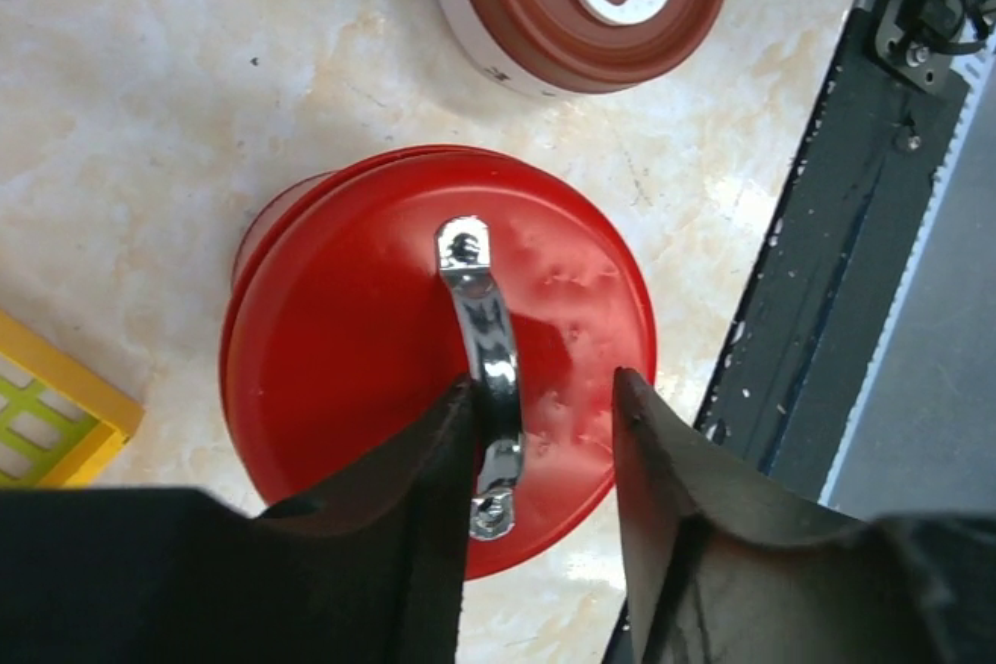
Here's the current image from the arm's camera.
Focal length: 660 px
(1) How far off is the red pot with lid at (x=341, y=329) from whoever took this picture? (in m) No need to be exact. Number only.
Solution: 0.14
